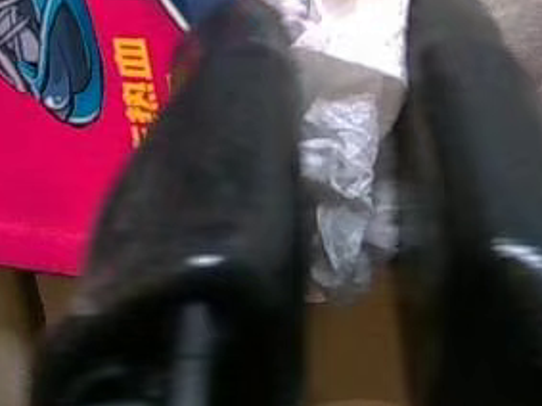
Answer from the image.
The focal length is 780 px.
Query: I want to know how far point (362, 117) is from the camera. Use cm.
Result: approx. 10.1 centimeters
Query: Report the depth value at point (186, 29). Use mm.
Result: approx. 110 millimeters
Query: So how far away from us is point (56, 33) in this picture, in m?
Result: approx. 0.119 meters
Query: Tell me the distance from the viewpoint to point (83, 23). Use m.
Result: approx. 0.117 meters
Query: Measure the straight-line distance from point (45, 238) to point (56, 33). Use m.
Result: approx. 0.031 meters
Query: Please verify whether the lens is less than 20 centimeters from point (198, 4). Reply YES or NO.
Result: YES
